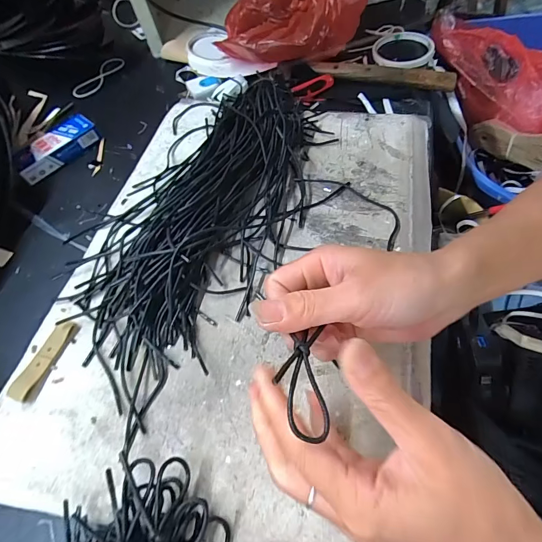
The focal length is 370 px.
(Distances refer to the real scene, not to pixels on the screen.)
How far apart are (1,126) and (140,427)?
1.226ft

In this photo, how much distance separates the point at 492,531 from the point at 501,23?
2.865 feet

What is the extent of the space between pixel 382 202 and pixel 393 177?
0.04 m

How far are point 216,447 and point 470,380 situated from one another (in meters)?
0.23

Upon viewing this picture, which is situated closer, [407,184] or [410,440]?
[410,440]

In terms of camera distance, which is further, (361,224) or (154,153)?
(154,153)

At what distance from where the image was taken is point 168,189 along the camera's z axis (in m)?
0.37

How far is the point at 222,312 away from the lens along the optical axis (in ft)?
1.04

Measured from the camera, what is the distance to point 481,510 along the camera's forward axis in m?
0.17

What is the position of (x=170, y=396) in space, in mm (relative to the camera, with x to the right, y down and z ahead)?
(-72, 86, 294)

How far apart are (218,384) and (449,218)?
1.132 feet

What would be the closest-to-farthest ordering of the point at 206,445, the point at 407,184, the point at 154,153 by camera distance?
1. the point at 206,445
2. the point at 407,184
3. the point at 154,153

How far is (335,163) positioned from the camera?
37.9 cm

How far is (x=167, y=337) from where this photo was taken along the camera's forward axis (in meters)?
0.31

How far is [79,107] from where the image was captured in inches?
20.81

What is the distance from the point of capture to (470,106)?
1.966 ft

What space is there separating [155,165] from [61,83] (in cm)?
26.8

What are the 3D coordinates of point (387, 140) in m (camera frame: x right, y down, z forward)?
(0.127, -0.143, 0.383)

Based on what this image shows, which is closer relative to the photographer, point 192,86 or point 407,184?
point 407,184

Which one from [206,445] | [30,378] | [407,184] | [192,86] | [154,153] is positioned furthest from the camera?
[192,86]

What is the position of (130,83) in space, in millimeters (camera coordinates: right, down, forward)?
(-219, -295, 554)

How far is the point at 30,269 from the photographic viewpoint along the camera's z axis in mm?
398

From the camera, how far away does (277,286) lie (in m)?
0.23
